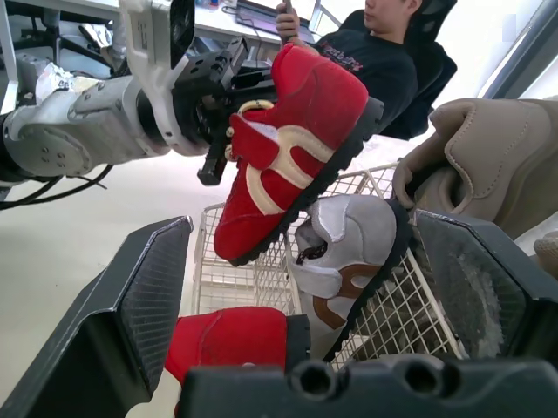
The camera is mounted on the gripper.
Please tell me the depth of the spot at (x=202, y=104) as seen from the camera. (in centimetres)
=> Roughly 22.5 cm.
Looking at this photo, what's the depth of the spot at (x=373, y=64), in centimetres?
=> Close to 97.7 cm.
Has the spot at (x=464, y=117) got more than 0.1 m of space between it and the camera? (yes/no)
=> Yes
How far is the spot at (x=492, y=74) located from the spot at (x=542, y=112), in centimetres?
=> It comes to 97.3 cm.
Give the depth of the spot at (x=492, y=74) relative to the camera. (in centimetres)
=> About 95.6 cm from the camera.
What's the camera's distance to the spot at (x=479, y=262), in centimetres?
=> 7.3 cm or so.
